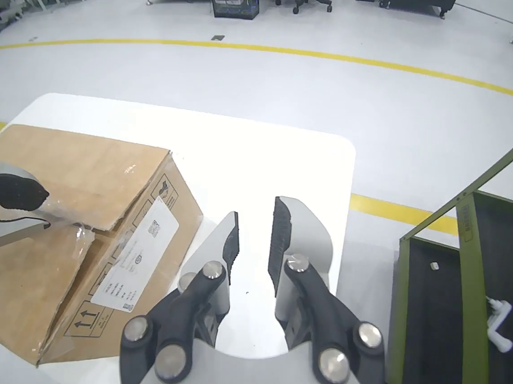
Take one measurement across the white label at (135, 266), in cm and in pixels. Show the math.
True size: about 12.8 cm
Edges: (109, 307), (171, 212)
Size in the image = sqrt((171 - 109)^2 + (307 - 212)^2) = 113 px
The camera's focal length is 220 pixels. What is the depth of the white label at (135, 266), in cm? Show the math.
Depth = focal length * true size / size in the image = 220 * 12.8 / 113 = 24.9 cm
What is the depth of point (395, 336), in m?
0.703
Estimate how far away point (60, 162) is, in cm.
26.9
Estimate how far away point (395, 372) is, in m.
0.649
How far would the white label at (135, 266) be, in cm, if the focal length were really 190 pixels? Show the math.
Depth = focal length * true size / size in the image = 190 * 12.8 / 113 = 21.5 cm
